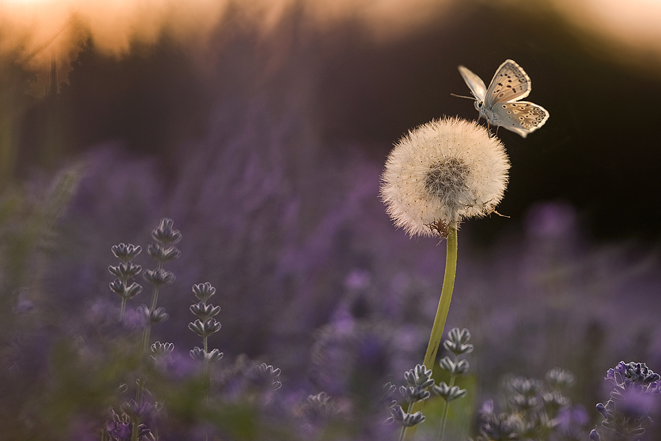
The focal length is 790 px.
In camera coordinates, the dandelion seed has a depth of 23.1 centimeters.
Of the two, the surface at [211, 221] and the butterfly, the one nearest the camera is the butterfly.
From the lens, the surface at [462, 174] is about 23.1 centimeters away.
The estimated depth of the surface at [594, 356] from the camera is 32.9 centimeters.
